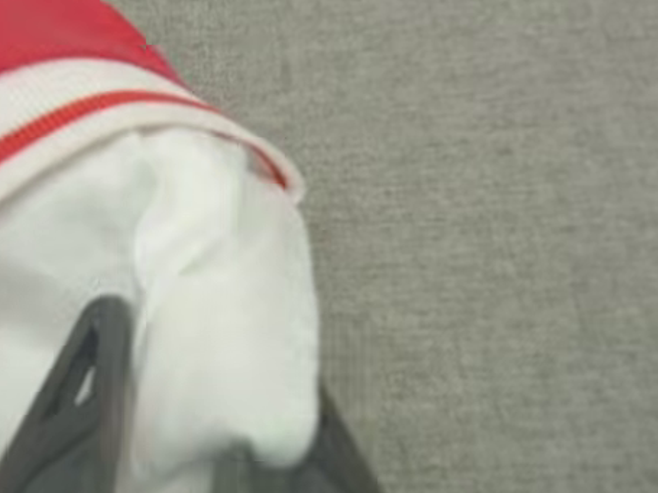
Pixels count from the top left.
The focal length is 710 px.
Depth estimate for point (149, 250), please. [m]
0.092 meters.

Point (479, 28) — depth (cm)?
17.3 centimeters.

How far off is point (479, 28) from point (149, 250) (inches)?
4.4 inches.

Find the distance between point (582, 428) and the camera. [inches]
5.2 inches.

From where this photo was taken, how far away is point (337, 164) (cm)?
15.2 centimeters.

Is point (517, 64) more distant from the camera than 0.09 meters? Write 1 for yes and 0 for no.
1

